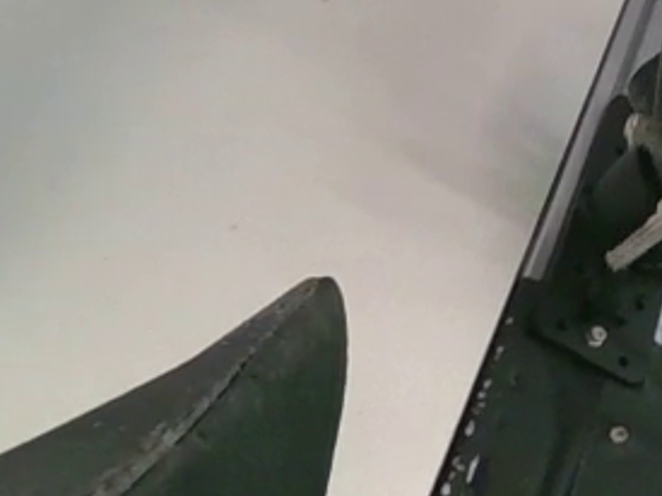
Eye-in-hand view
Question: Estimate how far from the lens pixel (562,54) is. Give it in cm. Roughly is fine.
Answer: approximately 67 cm

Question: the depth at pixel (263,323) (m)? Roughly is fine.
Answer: approximately 0.13 m

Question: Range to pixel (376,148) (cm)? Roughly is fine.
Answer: approximately 57 cm

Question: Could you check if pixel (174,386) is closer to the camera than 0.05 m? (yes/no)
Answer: no

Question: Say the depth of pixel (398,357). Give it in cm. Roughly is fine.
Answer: approximately 52 cm

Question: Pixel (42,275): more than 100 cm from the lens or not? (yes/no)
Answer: no

